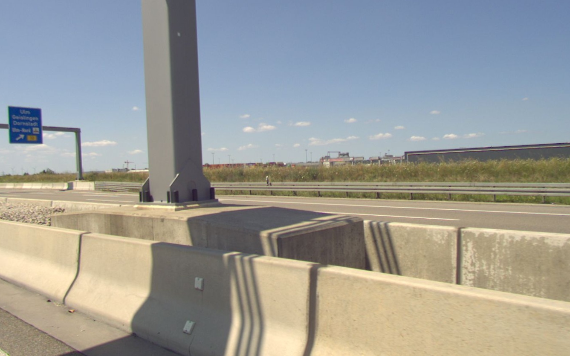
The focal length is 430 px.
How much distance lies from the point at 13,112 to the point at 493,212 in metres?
51.3

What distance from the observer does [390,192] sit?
23050 millimetres

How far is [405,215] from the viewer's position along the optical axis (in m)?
14.8

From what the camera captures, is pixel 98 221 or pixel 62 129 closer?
pixel 98 221

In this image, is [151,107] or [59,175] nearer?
[151,107]

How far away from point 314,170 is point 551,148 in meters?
40.4

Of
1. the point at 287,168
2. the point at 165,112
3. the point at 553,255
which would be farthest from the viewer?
the point at 287,168

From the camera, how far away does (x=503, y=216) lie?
14.1 metres

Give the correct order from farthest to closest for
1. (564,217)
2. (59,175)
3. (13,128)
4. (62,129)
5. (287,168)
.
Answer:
(59,175) → (62,129) → (13,128) → (287,168) → (564,217)

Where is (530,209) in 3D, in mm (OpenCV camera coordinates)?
(9364, 1173, 16639)

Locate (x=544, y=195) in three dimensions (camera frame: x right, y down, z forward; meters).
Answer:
(10.97, 0.70, 18.48)

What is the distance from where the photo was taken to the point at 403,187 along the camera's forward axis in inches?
980

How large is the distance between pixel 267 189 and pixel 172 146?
23355 millimetres

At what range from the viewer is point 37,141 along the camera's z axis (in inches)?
1965

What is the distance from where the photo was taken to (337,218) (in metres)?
4.76

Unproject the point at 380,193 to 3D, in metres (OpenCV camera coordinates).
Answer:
(5.17, 0.82, 23.44)

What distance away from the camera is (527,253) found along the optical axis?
4.23 m

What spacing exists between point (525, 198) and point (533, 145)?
42567 millimetres

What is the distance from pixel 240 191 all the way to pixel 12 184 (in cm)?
5903

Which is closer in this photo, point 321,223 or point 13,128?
point 321,223

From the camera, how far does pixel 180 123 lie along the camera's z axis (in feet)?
18.2

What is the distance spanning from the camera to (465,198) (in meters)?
21.3

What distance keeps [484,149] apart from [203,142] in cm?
6133
